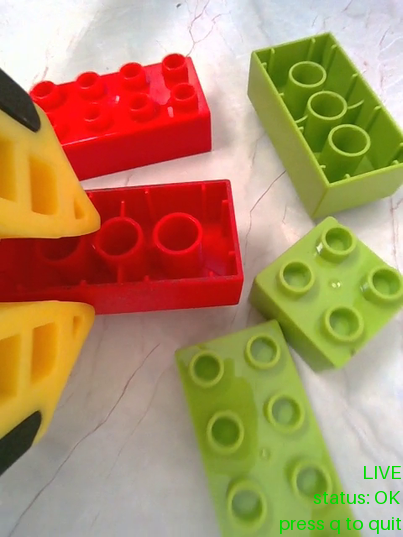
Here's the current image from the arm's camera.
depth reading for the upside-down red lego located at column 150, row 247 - 9.1 cm
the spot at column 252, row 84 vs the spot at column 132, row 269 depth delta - 3.8 cm
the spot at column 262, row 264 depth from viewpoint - 11.2 cm
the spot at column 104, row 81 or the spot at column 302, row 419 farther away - The spot at column 104, row 81
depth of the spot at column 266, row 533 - 7.7 cm
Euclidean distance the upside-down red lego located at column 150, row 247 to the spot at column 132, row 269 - 0.8 cm
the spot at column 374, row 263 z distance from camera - 9.1 cm
